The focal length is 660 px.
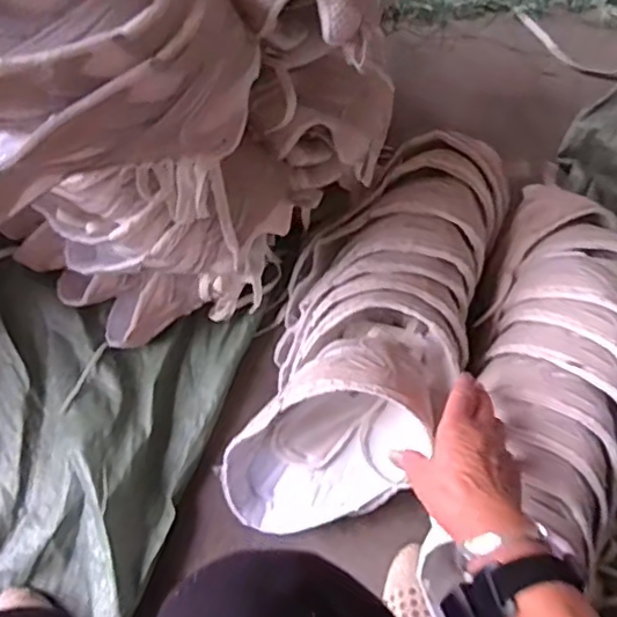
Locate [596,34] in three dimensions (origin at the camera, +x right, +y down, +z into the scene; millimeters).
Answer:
(368, -350, 846)

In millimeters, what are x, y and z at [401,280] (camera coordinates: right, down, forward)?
(87, -26, 619)

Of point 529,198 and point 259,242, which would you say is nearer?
point 259,242

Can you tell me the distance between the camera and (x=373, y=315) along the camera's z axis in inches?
27.03

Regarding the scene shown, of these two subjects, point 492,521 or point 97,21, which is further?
point 492,521

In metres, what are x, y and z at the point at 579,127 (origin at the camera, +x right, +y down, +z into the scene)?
(0.325, -0.217, 0.794)

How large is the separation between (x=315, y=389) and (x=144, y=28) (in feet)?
1.073

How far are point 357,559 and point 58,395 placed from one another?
36.6 cm

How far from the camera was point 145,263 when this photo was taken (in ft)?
1.772

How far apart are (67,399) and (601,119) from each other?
27.24 inches

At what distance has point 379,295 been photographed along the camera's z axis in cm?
61.1

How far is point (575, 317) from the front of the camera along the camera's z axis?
610 mm

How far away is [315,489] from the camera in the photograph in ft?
2.187

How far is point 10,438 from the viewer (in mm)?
701

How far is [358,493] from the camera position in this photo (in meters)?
0.660

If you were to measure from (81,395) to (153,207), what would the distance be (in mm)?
275

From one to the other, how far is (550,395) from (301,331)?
0.237 m

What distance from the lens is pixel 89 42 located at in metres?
0.357

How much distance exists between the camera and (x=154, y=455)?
0.692 m

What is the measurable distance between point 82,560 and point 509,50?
0.784 metres

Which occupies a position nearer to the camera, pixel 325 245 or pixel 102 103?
pixel 102 103

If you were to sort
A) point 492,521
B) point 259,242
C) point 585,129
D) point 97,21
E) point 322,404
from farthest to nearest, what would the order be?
point 585,129
point 322,404
point 259,242
point 492,521
point 97,21

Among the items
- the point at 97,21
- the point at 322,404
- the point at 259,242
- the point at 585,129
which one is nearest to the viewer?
the point at 97,21
